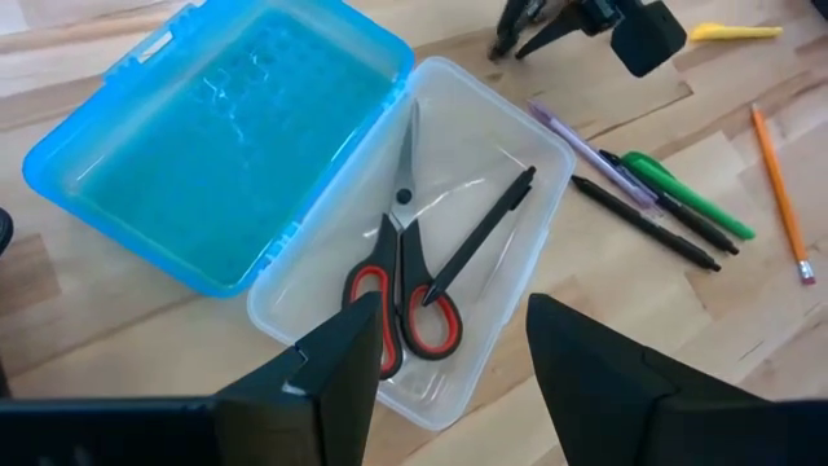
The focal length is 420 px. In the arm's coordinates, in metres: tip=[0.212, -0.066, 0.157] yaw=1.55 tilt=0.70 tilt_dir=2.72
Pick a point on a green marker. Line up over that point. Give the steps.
Green marker: at (639, 163)
Where the gripper would land: (349, 341)
Offset right in the picture ~ 0.239 m
Offset up in the picture ~ 0.151 m
Picture right, in the arm's axes = (cos(yaw), sin(yaw)) = (cos(1.55), sin(1.55)) = (0.021, 1.000)
Picture up, in the arm's axes = (-sin(yaw), cos(yaw)) = (-1.000, 0.021)
Move = offset right * picture right + offset up * picture up = 0.239 * (0.021, 1.000) + 0.151 * (-1.000, 0.021) = (-0.146, 0.242) m
New position = tip + move = (0.212, -0.066) + (-0.146, 0.242) = (0.066, 0.176) m
Length of the move = sqrt((-0.146)**2 + 0.242**2) = 0.283 m
Already lined up (within 0.02 m)? 0.283 >= 0.02, so no
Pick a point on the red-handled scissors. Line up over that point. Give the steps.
Red-handled scissors: at (401, 225)
Where the gripper would land: (349, 341)
Offset right in the picture ~ 0.031 m
Offset up in the picture ~ 0.079 m
Picture right, in the arm's axes = (cos(yaw), sin(yaw)) = (cos(1.55), sin(1.55)) = (0.021, 1.000)
Picture up, in the arm's axes = (-sin(yaw), cos(yaw)) = (-1.000, 0.021)
Move = offset right * picture right + offset up * picture up = 0.031 * (0.021, 1.000) + 0.079 * (-1.000, 0.021) = (-0.078, 0.033) m
New position = tip + move = (0.212, -0.066) + (-0.078, 0.033) = (0.134, -0.033) m
Length of the move = sqrt((-0.078)**2 + 0.033**2) = 0.085 m
Already lined up (within 0.02 m)? 0.085 >= 0.02, so no
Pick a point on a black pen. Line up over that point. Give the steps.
Black pen: at (670, 240)
Where the gripper would land: (349, 341)
Offset right in the picture ~ 0.257 m
Offset up in the picture ~ 0.083 m
Picture right, in the arm's axes = (cos(yaw), sin(yaw)) = (cos(1.55), sin(1.55)) = (0.021, 1.000)
Picture up, in the arm's axes = (-sin(yaw), cos(yaw)) = (-1.000, 0.021)
Move = offset right * picture right + offset up * picture up = 0.257 * (0.021, 1.000) + 0.083 * (-1.000, 0.021) = (-0.078, 0.259) m
New position = tip + move = (0.212, -0.066) + (-0.078, 0.259) = (0.134, 0.193) m
Length of the move = sqrt((-0.078)**2 + 0.259**2) = 0.270 m
Already lined up (within 0.02 m)? 0.270 >= 0.02, so no
